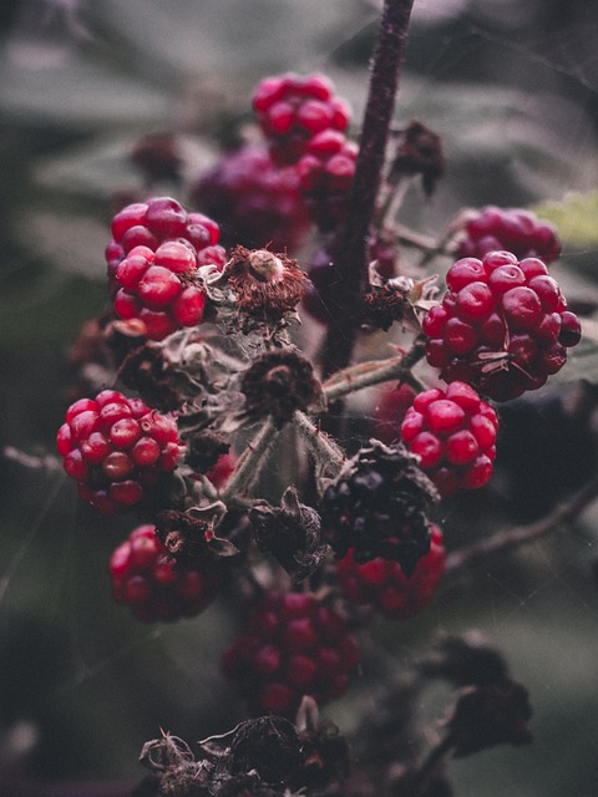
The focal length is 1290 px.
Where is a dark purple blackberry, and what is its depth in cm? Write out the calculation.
Pixel: (379, 508)
Edges: (376, 557), (381, 443)
Apparent size = √((381 − 376)² + (557 − 443)²) = 114 px
Physical size ≈ 1.2 cm
Distance = focal length × physical size ÷ apparent size = 1290 × 1.2 ÷ 114 = 13.6 cm
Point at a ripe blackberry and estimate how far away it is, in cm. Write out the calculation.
Pixel: (500, 325)
Edges: (427, 341), (572, 313)
Apparent size = √((572 − 427)² + (341 − 313)²) = 148 px
Physical size ≈ 1.7 cm
Distance = focal length × physical size ÷ apparent size = 1290 × 1.7 ÷ 148 = 14.8 cm
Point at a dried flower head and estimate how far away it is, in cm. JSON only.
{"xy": [289, 534], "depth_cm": 14.0}
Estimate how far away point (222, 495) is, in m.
0.150
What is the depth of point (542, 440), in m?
0.190
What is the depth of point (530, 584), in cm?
18.8
